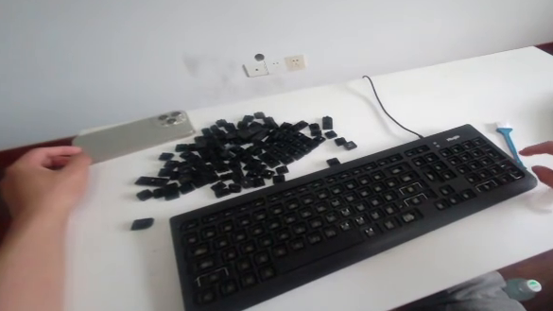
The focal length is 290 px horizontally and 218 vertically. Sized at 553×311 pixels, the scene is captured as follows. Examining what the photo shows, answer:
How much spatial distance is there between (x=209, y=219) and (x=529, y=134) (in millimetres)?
461

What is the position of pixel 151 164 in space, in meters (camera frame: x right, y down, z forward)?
(-0.165, 0.014, 0.475)

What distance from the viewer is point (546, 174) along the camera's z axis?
0.26 m

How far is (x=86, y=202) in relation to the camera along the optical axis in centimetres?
44.8

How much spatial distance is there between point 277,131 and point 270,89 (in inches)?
37.40

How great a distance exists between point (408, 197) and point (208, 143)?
1.006 ft

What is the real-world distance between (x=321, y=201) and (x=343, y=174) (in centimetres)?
5.4

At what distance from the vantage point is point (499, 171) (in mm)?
319

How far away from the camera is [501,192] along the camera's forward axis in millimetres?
305

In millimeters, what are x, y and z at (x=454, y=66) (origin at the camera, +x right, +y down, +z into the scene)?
(366, -246, 529)

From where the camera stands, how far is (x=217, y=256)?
342 millimetres

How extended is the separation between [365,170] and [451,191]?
0.11 m

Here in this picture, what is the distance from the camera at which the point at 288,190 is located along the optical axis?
0.37 metres

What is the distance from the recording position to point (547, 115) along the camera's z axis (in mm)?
370

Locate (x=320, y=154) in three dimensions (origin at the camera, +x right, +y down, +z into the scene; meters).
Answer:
(0.065, -0.002, 0.419)

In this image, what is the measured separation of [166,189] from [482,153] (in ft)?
1.40

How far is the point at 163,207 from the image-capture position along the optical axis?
419 millimetres

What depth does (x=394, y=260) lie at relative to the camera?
0.29 metres
